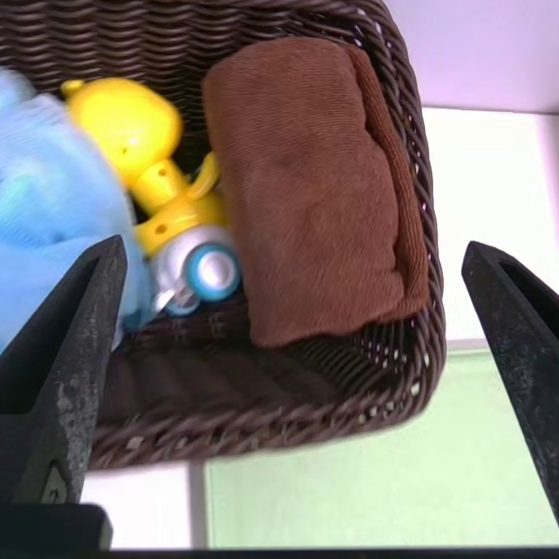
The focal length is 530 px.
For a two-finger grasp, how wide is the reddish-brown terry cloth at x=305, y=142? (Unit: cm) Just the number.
8
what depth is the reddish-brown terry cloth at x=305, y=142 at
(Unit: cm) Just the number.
22
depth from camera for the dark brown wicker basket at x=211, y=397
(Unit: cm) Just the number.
21
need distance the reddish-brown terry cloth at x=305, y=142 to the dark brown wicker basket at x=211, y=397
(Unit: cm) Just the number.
11
